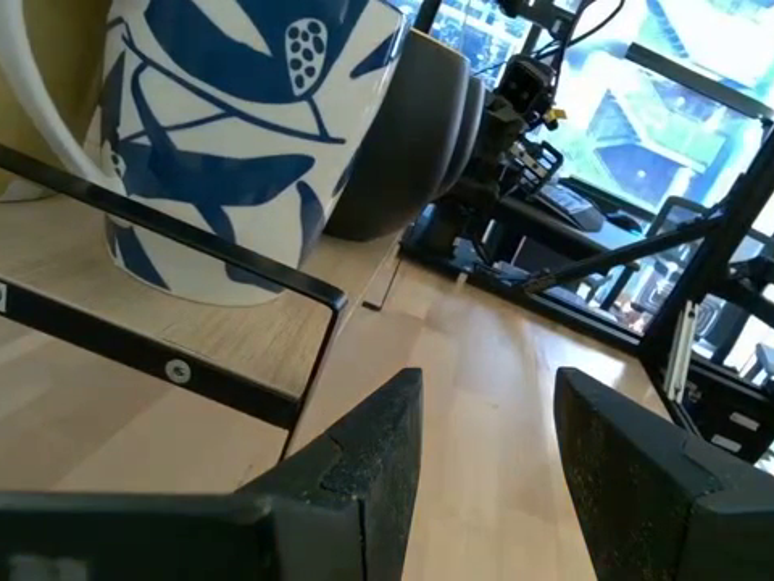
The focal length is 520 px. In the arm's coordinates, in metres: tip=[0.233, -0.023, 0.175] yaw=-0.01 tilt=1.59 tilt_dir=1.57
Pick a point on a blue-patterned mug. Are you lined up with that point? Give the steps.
Blue-patterned mug: at (249, 79)
Spot straight below the gripper: below the picture
Gap right in the picture ≈ -0.084 m
Gap up in the picture ≈ 0.057 m
Picture right, in the arm's axes = (cos(yaw), sin(yaw)) = (cos(-0.01), sin(-0.01)) = (1.000, -0.010)
Picture up, in the arm's axes = (-sin(yaw), cos(yaw)) = (0.010, 1.000)
Move = gap right · picture right + gap up · picture up = -0.084 · (1.000, -0.010) + 0.057 · (0.010, 1.000) = (-0.083, 0.058) m
Goal = tip + move = (0.233, -0.023) + (-0.083, 0.058) = (0.150, 0.035) m
Length of the move = √((-0.083)² + 0.058²) = 0.101 m
Lined up (within 0.02 m)? 0.101 ≥ 0.02, so no
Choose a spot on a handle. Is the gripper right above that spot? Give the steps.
Handle: at (34, 105)
Spot straight below the gripper: below the picture
Gap right in the picture ≈ -0.128 m
Gap up in the picture ≈ 0.045 m
Picture right, in the arm's axes = (cos(yaw), sin(yaw)) = (cos(-0.01), sin(-0.01)) = (1.000, -0.010)
Picture up, in the arm's axes = (-sin(yaw), cos(yaw)) = (0.010, 1.000)
Move = gap right · picture right + gap up · picture up = -0.128 · (1.000, -0.010) + 0.045 · (0.010, 1.000) = (-0.128, 0.046) m
Goal = tip + move = (0.233, -0.023) + (-0.128, 0.046) = (0.105, 0.023) m
Length of the move = √((-0.128)² + 0.046²) = 0.136 m
Lined up (within 0.02 m)? 0.136 ≥ 0.02, so no
